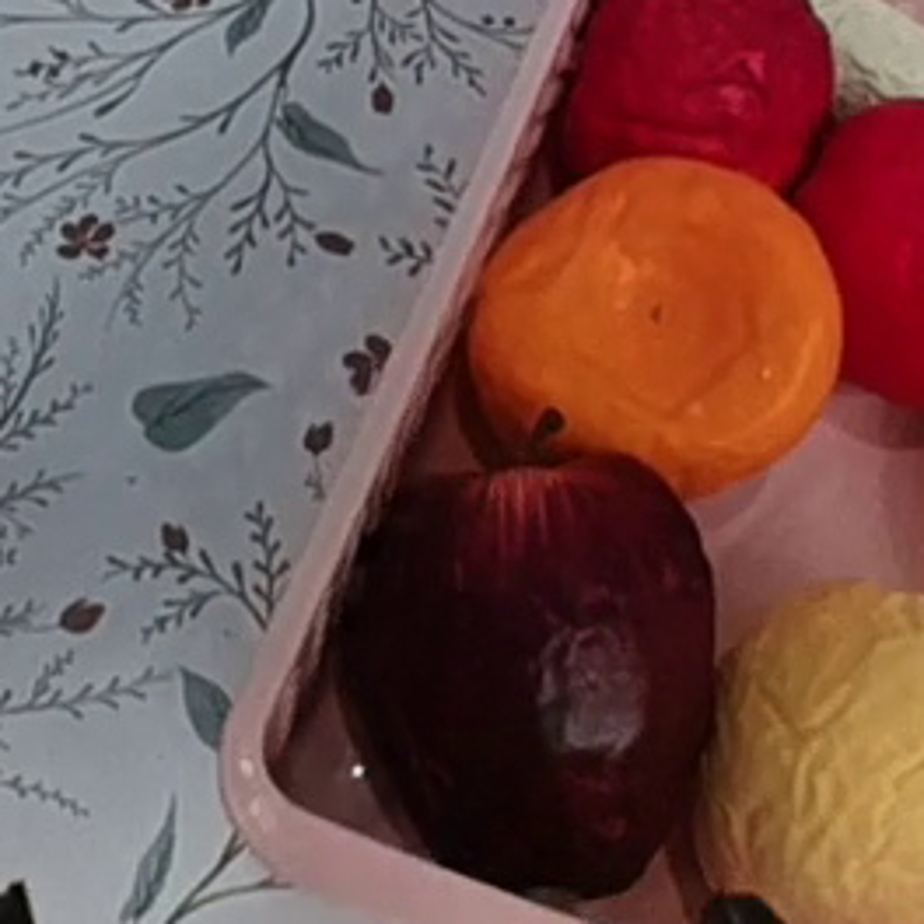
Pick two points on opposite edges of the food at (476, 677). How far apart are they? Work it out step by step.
Actual span ≈ 6.8 cm
Edges: (341, 677), (712, 677)
Span in the image = 712 − 341 = 371 px
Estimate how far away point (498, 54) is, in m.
0.34
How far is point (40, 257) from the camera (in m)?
0.29
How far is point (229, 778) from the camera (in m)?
0.17
